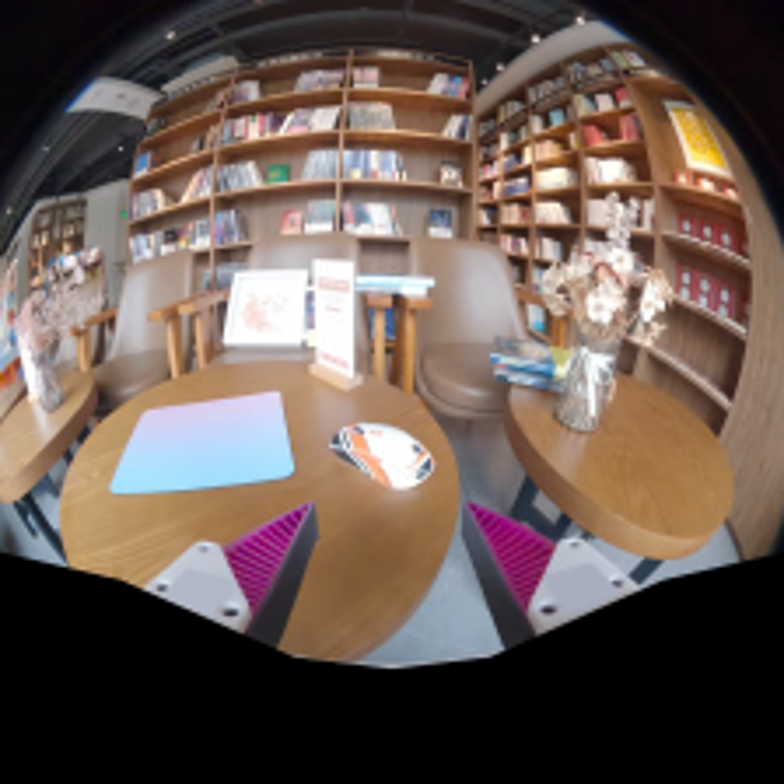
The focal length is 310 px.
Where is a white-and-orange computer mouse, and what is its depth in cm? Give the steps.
Pixel: (383, 456)
Endpoints: (347, 427), (423, 478)
Apparent size = sqrt((423 - 347)^2 + (478 - 427)^2) = 92 px
Actual size ≈ 10.5 cm
Distance from the camera = focal length * actual size / apparent size = 310 * 10.5 / 92 = 35.4 cm
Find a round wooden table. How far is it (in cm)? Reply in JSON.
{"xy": [211, 526], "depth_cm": 24.2}
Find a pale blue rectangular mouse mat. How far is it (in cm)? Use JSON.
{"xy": [204, 442], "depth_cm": 35.1}
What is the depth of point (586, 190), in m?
1.528
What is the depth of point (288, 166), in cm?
157.9
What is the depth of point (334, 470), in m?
0.336
